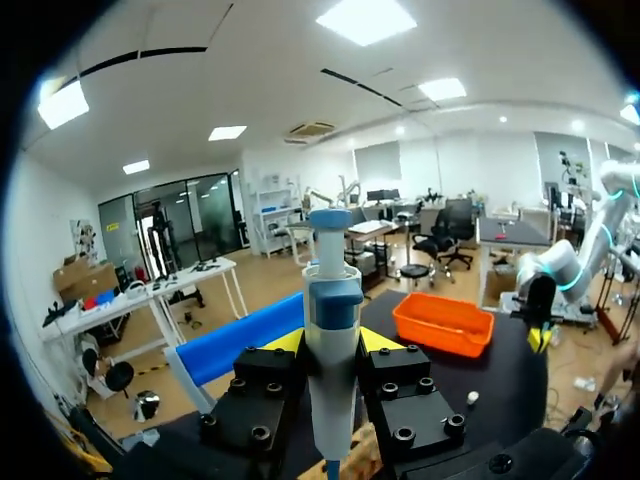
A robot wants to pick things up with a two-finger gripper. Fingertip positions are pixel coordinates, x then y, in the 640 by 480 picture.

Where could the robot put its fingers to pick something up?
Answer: [[468, 389], [472, 411]]

